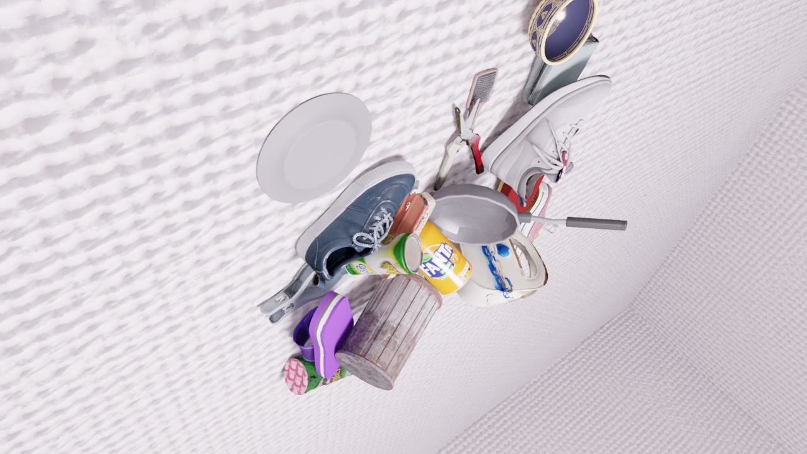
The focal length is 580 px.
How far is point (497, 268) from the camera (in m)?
1.121
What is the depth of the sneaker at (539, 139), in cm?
100.4
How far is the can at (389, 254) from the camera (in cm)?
95.1
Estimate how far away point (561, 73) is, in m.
0.956
